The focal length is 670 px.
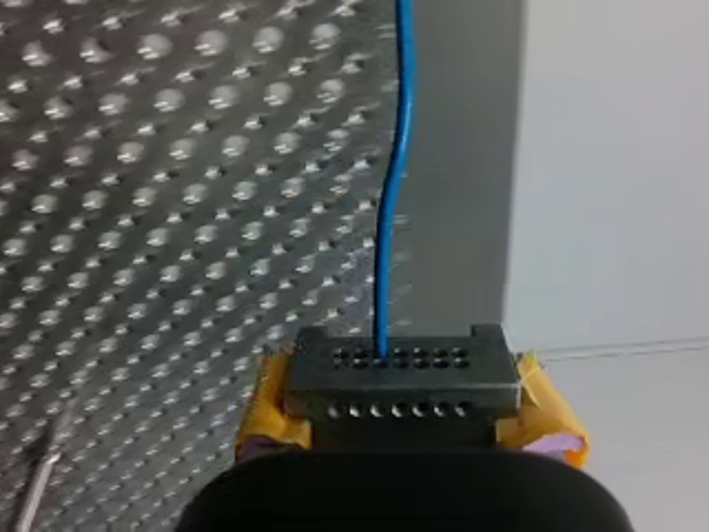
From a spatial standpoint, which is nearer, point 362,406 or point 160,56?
point 362,406

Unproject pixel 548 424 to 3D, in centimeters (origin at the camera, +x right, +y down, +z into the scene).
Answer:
(3.3, 2.7, 11.1)

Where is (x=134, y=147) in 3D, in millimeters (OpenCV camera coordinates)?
(-84, -45, 263)

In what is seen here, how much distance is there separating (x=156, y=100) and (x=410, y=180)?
0.335ft

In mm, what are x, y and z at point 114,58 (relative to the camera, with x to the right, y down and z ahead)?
(-84, -73, 243)

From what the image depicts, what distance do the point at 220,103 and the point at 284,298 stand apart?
0.10 meters

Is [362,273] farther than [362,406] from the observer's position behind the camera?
Yes

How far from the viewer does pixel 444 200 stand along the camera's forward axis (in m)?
0.28

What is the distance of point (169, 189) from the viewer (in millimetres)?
275

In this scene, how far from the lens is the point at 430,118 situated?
0.26 meters

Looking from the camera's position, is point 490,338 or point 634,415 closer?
point 490,338

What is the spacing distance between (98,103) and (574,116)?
18.4cm

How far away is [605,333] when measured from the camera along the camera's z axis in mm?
347

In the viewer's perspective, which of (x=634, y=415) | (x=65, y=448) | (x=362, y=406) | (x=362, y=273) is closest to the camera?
(x=362, y=406)

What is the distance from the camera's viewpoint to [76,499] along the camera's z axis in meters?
0.40

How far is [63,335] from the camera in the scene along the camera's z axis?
32.1cm

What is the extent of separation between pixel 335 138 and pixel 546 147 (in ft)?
0.29

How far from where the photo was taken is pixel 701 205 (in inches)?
11.73

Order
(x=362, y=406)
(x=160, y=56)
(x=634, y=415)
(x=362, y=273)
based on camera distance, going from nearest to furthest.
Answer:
1. (x=362, y=406)
2. (x=160, y=56)
3. (x=362, y=273)
4. (x=634, y=415)

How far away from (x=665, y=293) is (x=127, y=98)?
0.26m

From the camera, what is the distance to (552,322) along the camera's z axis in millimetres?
339

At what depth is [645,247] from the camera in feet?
1.02

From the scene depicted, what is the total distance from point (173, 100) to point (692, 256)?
0.24 metres
